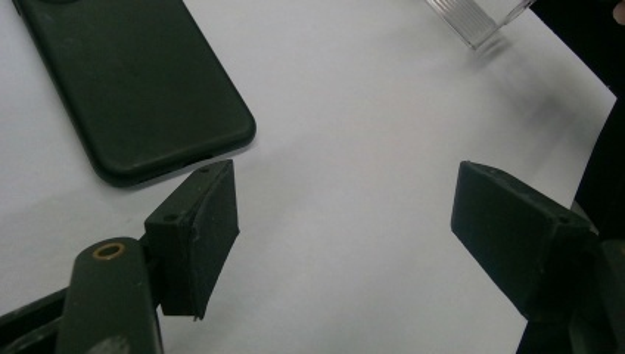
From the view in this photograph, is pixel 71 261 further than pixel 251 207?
No

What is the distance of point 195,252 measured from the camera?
0.069m

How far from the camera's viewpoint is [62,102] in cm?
14.2

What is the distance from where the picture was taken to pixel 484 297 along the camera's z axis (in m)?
0.199

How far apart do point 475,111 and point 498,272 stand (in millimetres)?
240

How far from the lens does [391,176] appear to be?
210mm

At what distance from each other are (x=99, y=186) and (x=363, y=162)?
14.2 cm

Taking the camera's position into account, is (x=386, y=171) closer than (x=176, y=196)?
No

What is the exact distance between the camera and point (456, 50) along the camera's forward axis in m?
0.319

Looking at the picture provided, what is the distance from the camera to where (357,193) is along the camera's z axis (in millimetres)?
192

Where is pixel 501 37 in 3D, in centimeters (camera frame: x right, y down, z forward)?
(22.6, -16.7, 37.9)

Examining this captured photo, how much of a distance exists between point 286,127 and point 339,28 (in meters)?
0.116

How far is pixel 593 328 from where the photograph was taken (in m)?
0.065

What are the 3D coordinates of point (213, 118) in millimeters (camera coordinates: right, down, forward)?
(-51, -30, 163)

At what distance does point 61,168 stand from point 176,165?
45 mm

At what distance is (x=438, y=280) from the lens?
0.190 m
